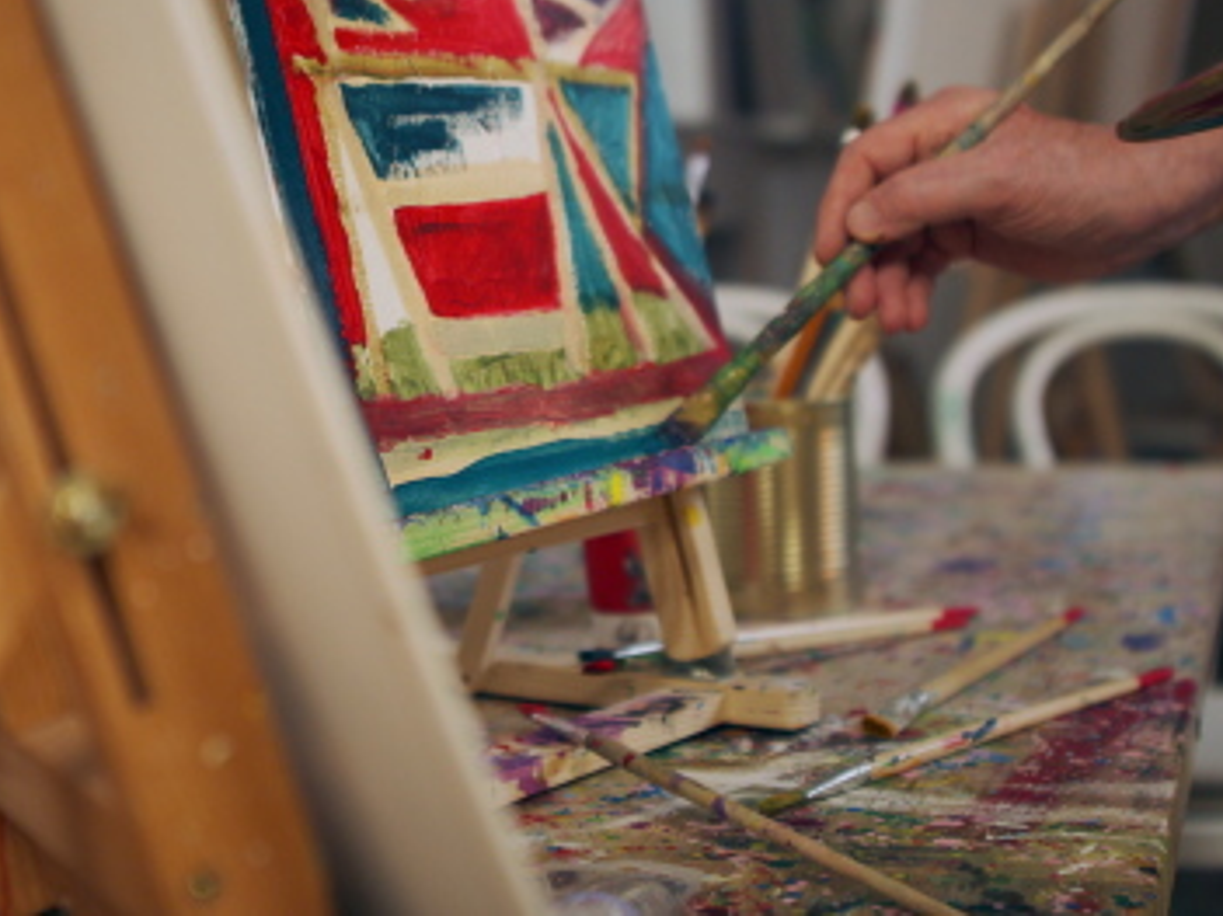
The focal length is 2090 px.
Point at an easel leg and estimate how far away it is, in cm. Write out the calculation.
Pixel: (688, 579)
Endpoints: (670, 496), (702, 660)
Span in pixels = √((702 - 670)² + (660 - 496)²) = 167 px
True span ≈ 8.4 cm
Depth = focal length · true span / span in pixels = 2090 · 8.4 / 167 = 105.1 cm
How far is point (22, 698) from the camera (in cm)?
77.1
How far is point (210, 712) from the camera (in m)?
0.66
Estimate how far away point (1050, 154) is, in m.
1.17
